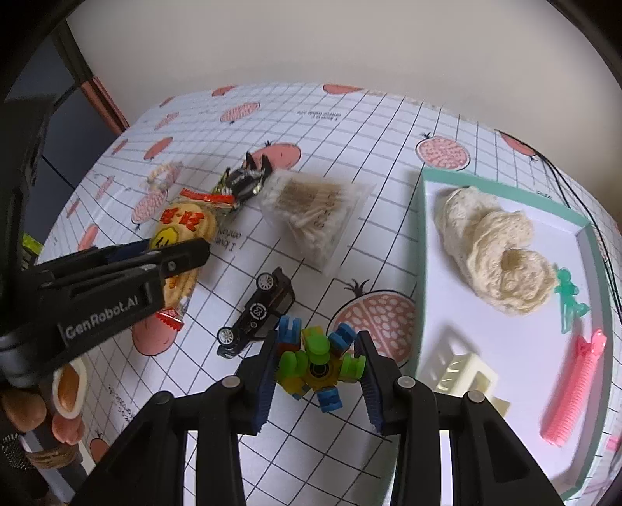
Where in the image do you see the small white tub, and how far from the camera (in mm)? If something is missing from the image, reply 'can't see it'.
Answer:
can't see it
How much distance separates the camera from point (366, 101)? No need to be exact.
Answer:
276 mm.
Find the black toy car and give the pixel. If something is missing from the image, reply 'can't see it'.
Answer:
(257, 311)
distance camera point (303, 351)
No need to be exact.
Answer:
103 mm.
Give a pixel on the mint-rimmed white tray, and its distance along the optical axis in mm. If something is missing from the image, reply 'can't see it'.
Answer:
(422, 241), 162 mm
